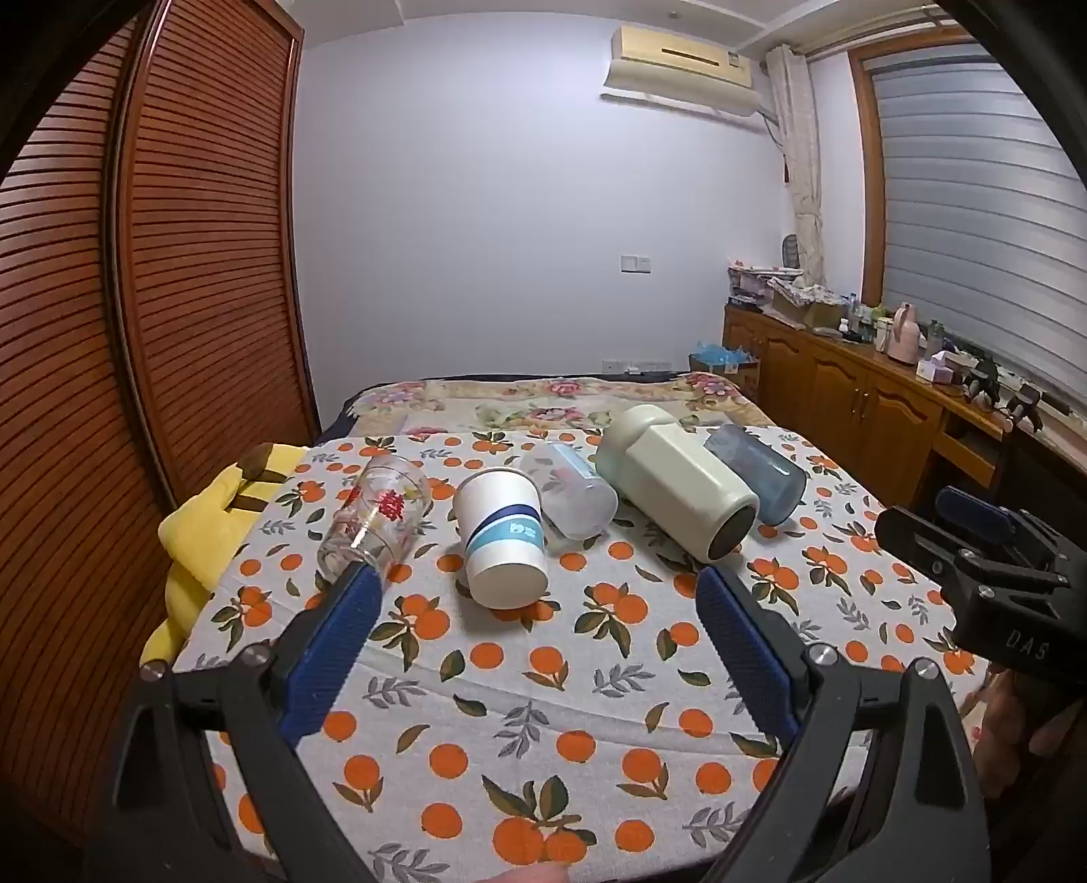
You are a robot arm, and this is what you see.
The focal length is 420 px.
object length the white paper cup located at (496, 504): 4 in
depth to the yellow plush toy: 16 in
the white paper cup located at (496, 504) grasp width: 2 in
